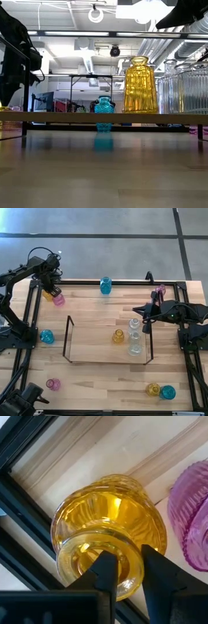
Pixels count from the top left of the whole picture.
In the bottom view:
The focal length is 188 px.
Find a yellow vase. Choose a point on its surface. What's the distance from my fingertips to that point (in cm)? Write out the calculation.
Where the fingertips would meet: at (131, 554), depth ≈ 11.0 cm
Yellow vase: at (107, 525), depth ≈ 10.3 cm
Forward = object depth − fingertip depth = 10.3 − 11.0 = -0.7 cm
Right of the fingertips ≈ -1.3 cm
Down from the fingertips ≈ -1.7 cm
Straight-line distance = √(forward² + right² + down²) = √((-0.7)² + (-1.3)² + (-1.7)²) = 2.3 cm
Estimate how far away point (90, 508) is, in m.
0.113
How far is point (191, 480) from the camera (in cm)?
13.8
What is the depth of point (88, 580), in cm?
6.3
